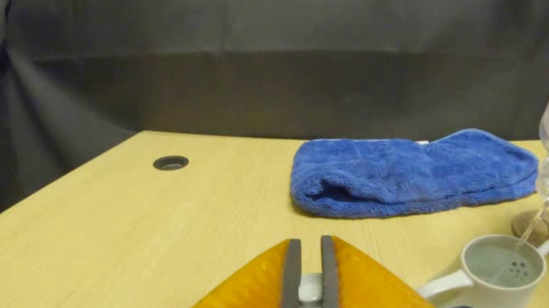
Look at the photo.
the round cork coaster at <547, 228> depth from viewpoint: 21.9 cm
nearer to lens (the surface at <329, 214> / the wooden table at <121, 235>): the wooden table at <121, 235>
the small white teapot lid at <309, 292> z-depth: 9.8 cm
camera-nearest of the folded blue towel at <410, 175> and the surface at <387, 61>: the folded blue towel at <410, 175>
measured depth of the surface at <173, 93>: 56.8 cm
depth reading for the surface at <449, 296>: 13.9 cm
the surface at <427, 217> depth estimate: 31.1 cm
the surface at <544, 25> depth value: 39.3 cm
